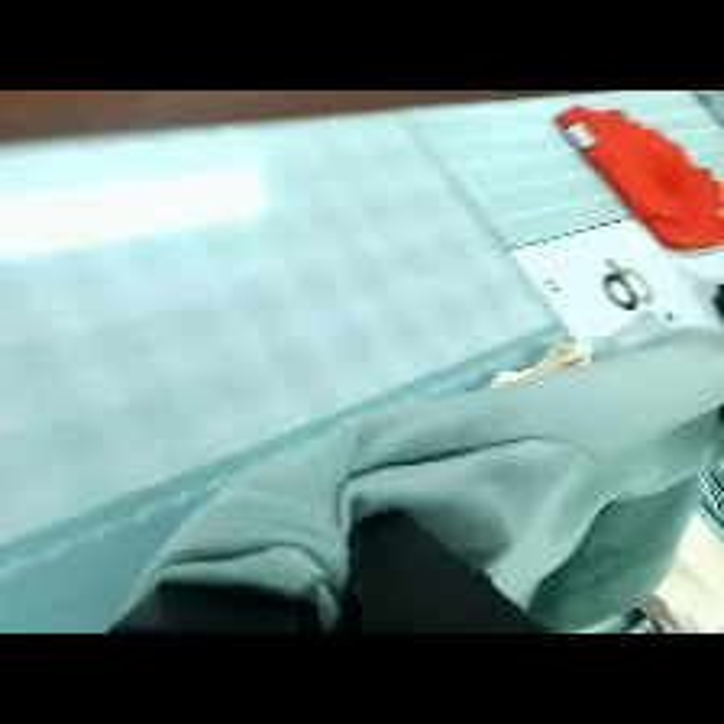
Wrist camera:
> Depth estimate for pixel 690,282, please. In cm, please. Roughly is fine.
117 cm
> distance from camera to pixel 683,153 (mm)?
1362 mm
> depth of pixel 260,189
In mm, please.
848 mm
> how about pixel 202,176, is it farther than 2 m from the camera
no
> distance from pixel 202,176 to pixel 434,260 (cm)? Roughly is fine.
29 cm
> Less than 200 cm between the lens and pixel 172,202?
yes
